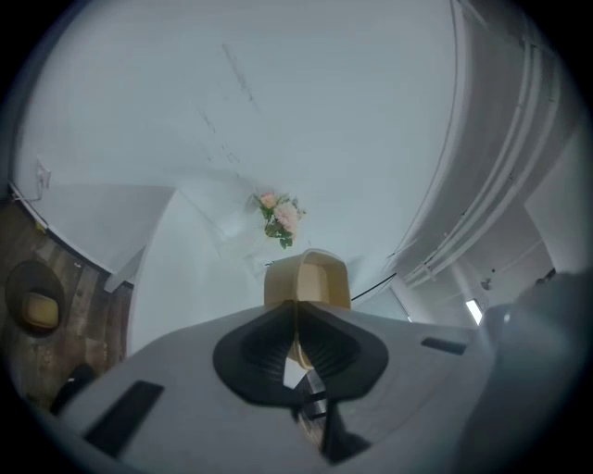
Tell me if the spot at (399, 200) is beyond 1500 mm from the camera.
no
Which lies at the greater depth: the flowers at (281, 218) or the spot at (385, 161)?
Measured from the camera, the farther of the flowers at (281, 218) and the spot at (385, 161) is the spot at (385, 161).
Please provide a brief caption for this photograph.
Wrist-camera view of a white-walled room
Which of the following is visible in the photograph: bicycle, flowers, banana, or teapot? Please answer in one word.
Flowers
Tell me how far into the scene the spot at (309, 152) sits, measured from the camera.
From where the picture was taken, the spot at (309, 152) is about 432 mm away.
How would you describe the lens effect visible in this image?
The image has strong fisheye distortion with dark, rounded corners.
Could you estimate how far the spot at (228, 116) is from the camera?
In camera coordinates, the spot at (228, 116) has a depth of 275 mm.
